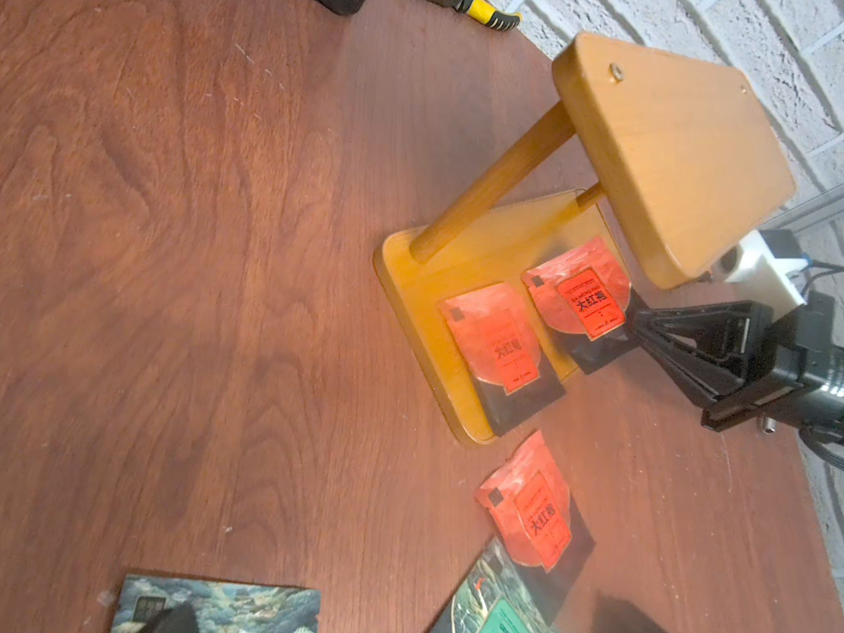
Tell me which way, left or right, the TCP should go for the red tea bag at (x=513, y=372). right
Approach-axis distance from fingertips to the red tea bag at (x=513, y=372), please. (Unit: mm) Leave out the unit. 197
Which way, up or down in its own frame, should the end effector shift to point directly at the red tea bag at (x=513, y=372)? down
